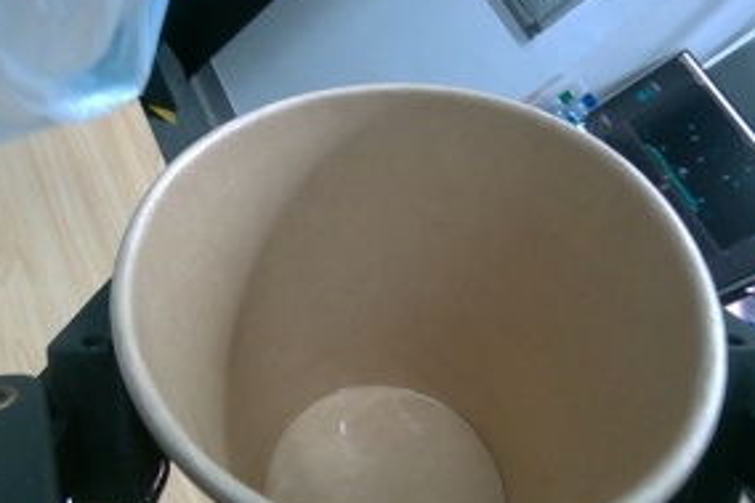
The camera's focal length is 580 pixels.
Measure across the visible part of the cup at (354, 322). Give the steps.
Physical span ~ 7.1 cm
Opposite edges: (112, 322), (719, 322)
Span in the image = 719 - 112 = 607 px
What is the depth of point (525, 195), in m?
0.10
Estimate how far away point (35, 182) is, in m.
0.42
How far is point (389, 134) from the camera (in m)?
0.10
